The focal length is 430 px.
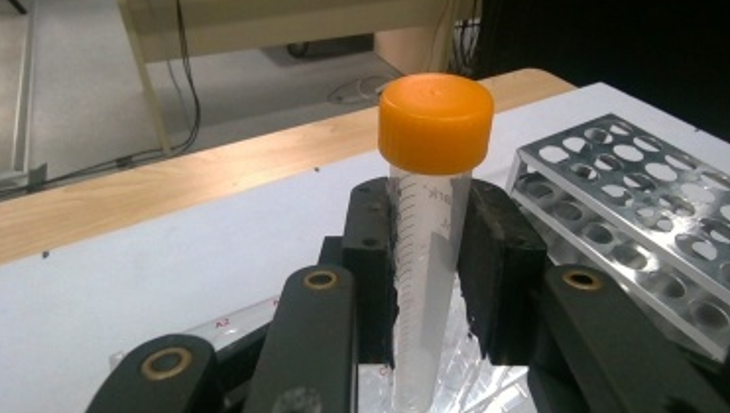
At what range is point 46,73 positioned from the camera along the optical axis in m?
2.065

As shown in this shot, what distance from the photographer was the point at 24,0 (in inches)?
111.86

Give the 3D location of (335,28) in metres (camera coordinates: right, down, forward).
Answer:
(-0.109, -0.660, 1.588)

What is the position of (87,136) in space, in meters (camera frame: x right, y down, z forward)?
(-1.065, -0.268, 1.668)

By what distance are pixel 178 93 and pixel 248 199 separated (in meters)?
1.771

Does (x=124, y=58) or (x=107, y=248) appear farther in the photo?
(x=124, y=58)

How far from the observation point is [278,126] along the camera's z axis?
1.714 m

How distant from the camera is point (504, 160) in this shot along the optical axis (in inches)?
15.38

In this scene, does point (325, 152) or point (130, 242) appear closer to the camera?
point (130, 242)

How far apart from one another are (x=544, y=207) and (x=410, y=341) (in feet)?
0.674

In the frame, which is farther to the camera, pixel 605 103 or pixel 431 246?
pixel 605 103

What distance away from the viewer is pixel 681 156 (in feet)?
0.892

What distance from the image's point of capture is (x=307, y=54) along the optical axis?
2.305 m

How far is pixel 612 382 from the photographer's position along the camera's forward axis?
0.048 m

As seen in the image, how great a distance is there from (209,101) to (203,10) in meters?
0.594

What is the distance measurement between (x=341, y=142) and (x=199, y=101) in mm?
1617

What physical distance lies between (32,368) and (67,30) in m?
2.946

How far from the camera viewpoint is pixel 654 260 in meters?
0.239

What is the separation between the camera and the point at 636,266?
0.783 feet

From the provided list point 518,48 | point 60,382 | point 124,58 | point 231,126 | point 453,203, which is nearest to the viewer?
point 453,203

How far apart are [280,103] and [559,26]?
3.756 ft

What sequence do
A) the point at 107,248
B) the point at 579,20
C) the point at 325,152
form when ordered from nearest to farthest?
the point at 107,248, the point at 325,152, the point at 579,20

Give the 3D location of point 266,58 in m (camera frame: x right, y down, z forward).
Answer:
(-0.510, -0.772, 2.238)
